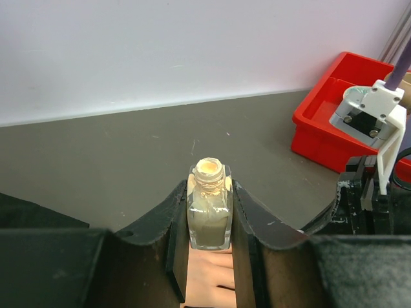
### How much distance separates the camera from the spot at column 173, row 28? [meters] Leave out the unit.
0.475

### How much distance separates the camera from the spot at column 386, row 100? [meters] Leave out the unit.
0.162

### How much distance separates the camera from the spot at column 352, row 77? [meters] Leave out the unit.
0.702

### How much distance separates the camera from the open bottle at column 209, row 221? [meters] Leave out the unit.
0.088

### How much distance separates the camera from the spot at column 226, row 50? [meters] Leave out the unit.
0.547

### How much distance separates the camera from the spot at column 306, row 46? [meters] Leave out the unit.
0.621

